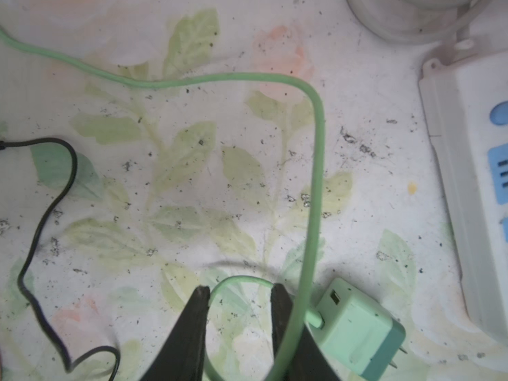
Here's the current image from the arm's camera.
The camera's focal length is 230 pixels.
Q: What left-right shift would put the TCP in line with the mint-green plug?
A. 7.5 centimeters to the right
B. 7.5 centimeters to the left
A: A
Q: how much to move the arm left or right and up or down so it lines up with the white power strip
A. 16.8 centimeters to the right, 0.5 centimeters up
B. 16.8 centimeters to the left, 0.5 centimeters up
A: A
